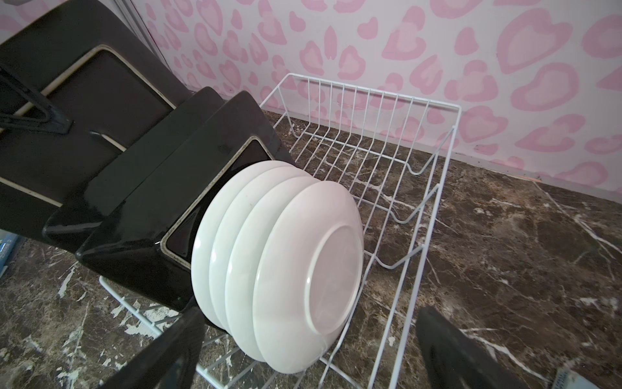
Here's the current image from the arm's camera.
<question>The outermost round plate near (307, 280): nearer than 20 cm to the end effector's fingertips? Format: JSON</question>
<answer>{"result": true}</answer>
